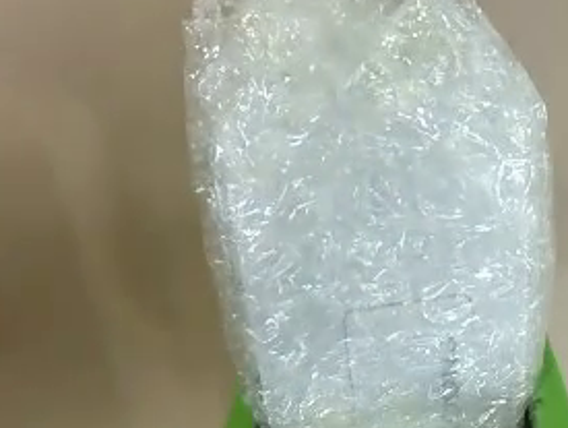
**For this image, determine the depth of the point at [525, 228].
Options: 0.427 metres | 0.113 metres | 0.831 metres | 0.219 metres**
0.113 metres

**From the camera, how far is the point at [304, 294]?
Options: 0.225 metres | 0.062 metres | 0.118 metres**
0.118 metres

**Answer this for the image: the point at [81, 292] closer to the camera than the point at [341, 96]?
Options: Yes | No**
No

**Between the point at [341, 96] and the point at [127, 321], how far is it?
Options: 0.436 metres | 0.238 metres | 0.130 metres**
0.130 metres

